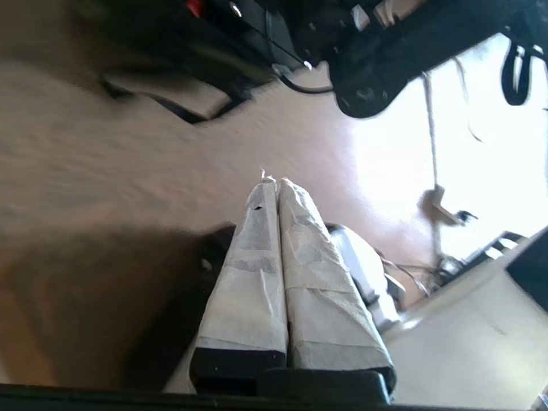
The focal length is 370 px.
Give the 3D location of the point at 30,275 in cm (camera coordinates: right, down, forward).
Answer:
(-38.0, 11.0, 53.7)

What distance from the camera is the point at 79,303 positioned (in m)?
0.587

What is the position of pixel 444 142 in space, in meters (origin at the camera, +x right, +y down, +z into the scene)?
(0.556, -0.206, 1.265)

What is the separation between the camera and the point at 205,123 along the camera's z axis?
71.0 cm

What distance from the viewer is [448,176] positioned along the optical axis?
1.315 metres

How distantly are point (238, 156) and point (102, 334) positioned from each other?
1.398ft

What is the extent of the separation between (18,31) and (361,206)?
2.812 ft

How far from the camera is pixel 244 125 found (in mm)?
769

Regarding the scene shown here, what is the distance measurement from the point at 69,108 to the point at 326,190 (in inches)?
24.07

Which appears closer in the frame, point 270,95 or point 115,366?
point 115,366

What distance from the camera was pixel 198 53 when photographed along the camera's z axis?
0.514 meters

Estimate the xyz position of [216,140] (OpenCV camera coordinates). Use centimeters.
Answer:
(-11.7, -13.1, 73.1)

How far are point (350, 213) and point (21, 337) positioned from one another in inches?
31.19

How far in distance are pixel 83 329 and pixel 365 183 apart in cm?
77.8

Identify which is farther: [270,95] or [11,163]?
[270,95]

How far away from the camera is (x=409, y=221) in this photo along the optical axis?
1.194 meters

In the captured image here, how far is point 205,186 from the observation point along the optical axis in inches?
28.54

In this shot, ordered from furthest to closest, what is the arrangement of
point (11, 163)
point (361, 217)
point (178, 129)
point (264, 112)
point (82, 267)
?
1. point (361, 217)
2. point (264, 112)
3. point (178, 129)
4. point (82, 267)
5. point (11, 163)

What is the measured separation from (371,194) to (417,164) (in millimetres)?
233

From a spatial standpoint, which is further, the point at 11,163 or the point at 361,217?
the point at 361,217

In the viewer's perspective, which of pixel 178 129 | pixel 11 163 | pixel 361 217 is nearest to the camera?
pixel 11 163

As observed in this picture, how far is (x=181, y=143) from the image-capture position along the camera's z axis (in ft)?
2.241

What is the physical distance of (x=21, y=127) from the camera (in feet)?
1.695
